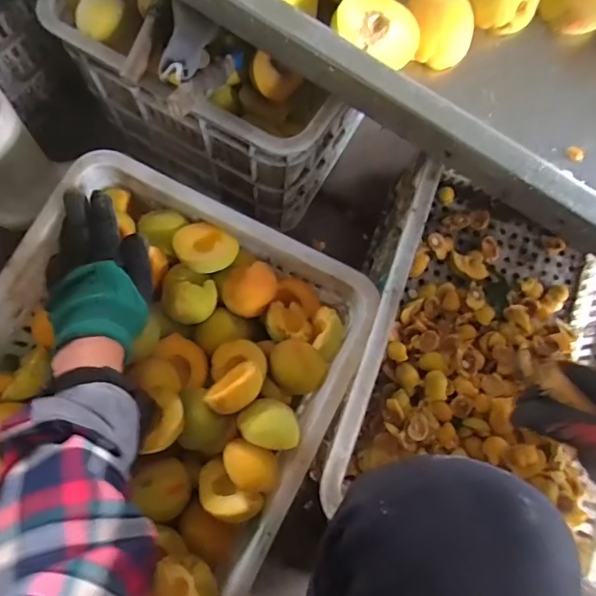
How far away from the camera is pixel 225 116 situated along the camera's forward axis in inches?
20.27

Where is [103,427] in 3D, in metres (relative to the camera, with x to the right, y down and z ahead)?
(-0.137, 0.091, 0.326)

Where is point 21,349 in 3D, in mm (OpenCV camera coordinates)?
(-309, 58, 516)

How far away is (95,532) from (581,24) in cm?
51.9

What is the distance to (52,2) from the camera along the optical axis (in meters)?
0.528

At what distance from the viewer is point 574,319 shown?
0.786 metres

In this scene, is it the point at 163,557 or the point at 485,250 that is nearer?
the point at 163,557

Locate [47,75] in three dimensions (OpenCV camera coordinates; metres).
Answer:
(-0.408, -0.361, 0.751)

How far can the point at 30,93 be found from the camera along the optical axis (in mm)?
751

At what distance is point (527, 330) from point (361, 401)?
1.313 ft

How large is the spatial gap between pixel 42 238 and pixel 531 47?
1.585ft

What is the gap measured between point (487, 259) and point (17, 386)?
2.228 ft

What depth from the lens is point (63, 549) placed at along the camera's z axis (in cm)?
26.5

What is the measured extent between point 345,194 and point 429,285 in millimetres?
212

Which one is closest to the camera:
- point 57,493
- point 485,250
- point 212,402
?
point 57,493

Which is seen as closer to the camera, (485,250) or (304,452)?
(304,452)

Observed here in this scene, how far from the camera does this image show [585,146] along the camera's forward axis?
0.379 m

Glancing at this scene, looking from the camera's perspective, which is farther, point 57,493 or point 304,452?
point 304,452

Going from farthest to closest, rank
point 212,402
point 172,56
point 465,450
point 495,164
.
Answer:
point 465,450
point 172,56
point 212,402
point 495,164

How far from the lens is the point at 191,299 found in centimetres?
48.1

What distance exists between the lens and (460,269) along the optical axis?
2.482ft

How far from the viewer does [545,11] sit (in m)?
0.393

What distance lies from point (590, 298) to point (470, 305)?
194mm
